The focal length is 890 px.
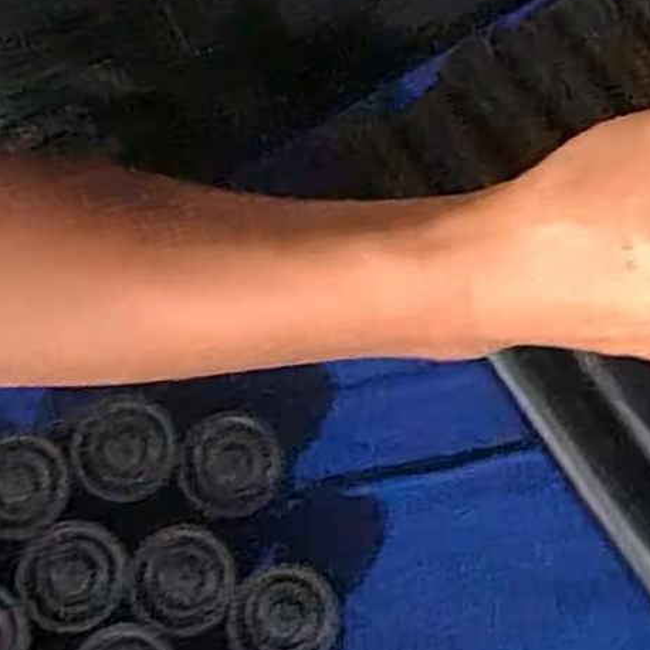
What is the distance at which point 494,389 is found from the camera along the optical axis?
0.34 m

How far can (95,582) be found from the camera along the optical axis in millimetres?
300

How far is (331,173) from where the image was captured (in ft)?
1.35

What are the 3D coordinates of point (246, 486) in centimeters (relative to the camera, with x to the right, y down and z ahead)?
(-2.6, 5.5, 30.4)

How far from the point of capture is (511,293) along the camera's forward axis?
239mm

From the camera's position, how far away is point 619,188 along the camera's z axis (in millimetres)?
221

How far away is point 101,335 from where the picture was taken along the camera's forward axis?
0.30 m

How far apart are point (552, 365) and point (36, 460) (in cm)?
17.9

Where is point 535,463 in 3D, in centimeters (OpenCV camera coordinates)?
(8.3, 5.4, 33.8)

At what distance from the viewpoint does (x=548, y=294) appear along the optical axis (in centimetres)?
23.4

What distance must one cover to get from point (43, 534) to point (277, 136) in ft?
0.65

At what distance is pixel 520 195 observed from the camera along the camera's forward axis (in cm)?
23.9

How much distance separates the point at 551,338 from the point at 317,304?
0.07m

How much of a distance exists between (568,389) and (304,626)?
0.12m

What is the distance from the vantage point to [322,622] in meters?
0.29

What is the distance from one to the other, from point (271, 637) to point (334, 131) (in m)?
0.23

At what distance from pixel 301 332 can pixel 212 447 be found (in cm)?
6.2

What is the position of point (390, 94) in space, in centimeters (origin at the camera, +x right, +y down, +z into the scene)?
(3.2, -10.6, 41.3)
